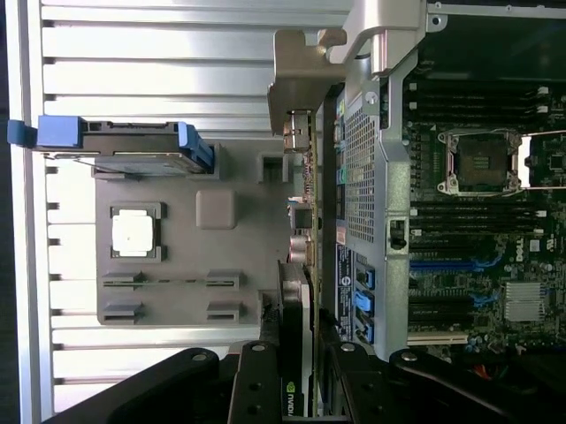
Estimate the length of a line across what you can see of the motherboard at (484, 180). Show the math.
True span ≈ 30.8 cm
Endpoints: (484, 83), (484, 353)
Apparent span = 353 - 83 = 270 px
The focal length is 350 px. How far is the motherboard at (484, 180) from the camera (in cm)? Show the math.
Depth = focal length · true span / apparent span = 350 · 30.8 / 270 = 39.9 cm
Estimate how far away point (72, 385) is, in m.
0.40
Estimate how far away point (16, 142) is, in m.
0.22
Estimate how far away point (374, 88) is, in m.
0.25
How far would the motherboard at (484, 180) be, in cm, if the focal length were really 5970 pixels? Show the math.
Depth = focal length · true span / apparent span = 5970 · 30.8 / 270 = 681.0 cm
